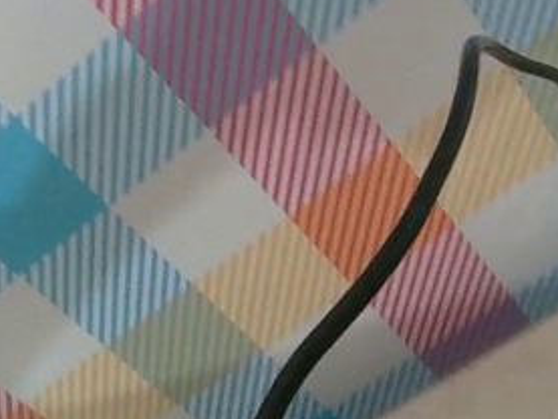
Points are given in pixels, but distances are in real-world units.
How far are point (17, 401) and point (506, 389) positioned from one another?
1.202 ft

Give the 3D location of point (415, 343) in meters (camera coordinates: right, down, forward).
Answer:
(0.107, 0.106, 0.633)

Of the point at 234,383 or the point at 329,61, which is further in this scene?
the point at 234,383

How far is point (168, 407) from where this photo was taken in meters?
0.633

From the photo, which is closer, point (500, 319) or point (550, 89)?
point (550, 89)

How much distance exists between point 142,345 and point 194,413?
84 millimetres

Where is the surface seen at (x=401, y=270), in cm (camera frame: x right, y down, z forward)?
(9.0, 4.5, 59.3)

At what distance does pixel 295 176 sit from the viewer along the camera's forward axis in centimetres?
53.9

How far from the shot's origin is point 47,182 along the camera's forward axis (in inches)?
20.28

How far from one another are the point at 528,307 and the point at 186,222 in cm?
28.0

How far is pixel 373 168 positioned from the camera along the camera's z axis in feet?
1.788

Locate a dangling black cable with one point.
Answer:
[369,268]

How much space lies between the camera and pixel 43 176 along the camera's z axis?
51.2 cm

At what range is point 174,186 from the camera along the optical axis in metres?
0.529

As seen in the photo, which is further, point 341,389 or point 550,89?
point 341,389

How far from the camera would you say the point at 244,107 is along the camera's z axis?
508 mm

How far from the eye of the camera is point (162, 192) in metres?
0.531

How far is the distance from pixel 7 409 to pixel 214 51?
335 millimetres
